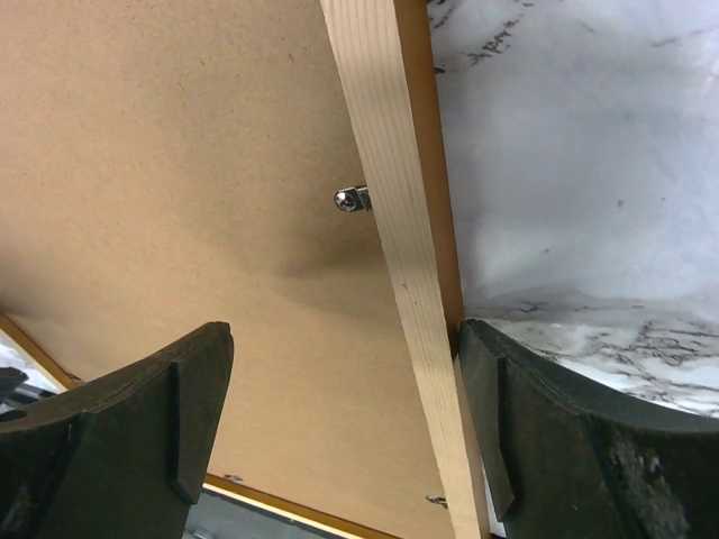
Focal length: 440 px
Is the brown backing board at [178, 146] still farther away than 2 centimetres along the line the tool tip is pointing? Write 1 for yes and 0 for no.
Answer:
1
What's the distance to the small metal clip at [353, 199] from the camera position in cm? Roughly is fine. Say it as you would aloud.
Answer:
fourteen centimetres
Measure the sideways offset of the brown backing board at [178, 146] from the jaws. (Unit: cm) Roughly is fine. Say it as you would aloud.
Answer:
left: six centimetres
